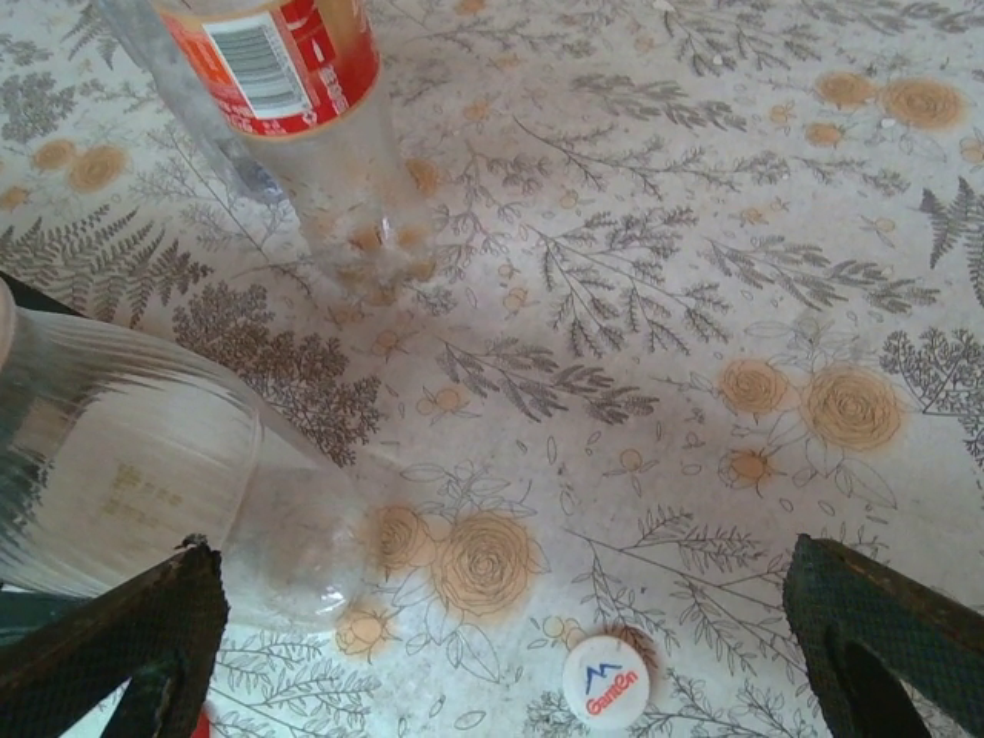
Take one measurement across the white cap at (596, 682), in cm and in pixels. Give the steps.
Physical size: about 3.1 cm
Edge pixels: (563, 682), (649, 682)
Apparent size = 649 - 563 = 86 px
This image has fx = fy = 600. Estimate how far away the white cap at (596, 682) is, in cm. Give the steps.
Distance = focal length * physical size / apparent size = 600 * 3.1 / 86 = 21.6 cm
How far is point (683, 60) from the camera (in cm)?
36.6
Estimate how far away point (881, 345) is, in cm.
27.0
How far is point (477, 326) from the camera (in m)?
0.301
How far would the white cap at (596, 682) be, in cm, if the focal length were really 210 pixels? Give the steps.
Distance = focal length * physical size / apparent size = 210 * 3.1 / 86 = 7.6 cm
